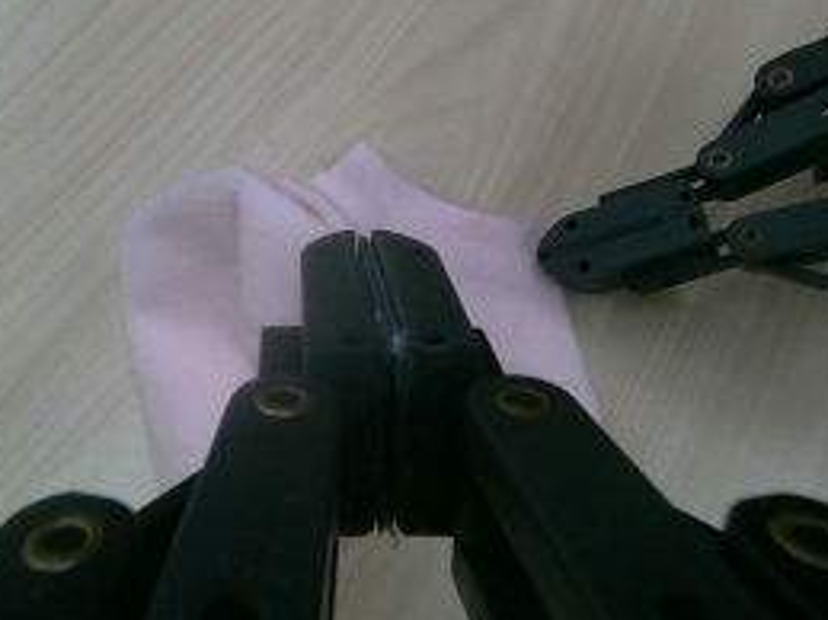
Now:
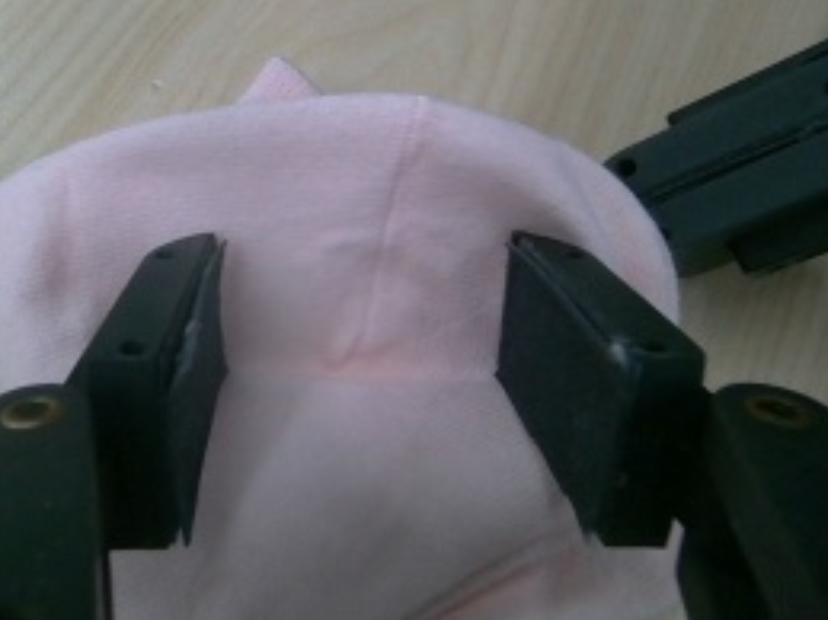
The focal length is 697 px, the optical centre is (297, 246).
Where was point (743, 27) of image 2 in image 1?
[653, 143]
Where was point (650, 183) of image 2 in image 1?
[583, 235]
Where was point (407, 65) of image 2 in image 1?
[438, 144]
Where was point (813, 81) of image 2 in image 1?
[673, 190]
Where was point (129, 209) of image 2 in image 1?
[280, 221]
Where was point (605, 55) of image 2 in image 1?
[565, 152]
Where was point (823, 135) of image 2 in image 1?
[676, 222]
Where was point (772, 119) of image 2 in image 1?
[652, 210]
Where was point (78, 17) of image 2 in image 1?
[216, 83]
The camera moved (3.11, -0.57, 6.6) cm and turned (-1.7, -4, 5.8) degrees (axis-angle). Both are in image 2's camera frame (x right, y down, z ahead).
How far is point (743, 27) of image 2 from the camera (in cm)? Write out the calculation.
Match in image 1: (653, 143)
Lens distortion: small
Without the rotation = (653, 143) rotated by (1.7, 4, -5.8) degrees = (705, 78)
Parallax in y = 78 - 27 = 51 px
Pixels from centre = 78 - 246 = -168 px
Depth = (focal length * move down - pixels from centre * move ahead) / parallax = (697 * (-0.57) - (-168) * 6.6) / 51 = (-397.29 - (-1108.8)) / 51 = 711.51 / 51 = 14.0 cm
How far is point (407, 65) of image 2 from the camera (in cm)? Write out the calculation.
Match in image 1: (438, 144)
Lens distortion: small
Without the rotation = (438, 144) rotated by (1.7, 4, -5.8) degrees = (478, 104)
Parallax in x = 478 - 407 = 71 px
Pixels from centre = 478 - 297 = 181 px
Depth = (focal length * move right - pixels from centre * move ahead) / parallax = (697 * 3.11 - 181 * 6.6) / 71 = (2167.67 - 1194.6) / 71 = 973.07 / 71 = 13.7 cm
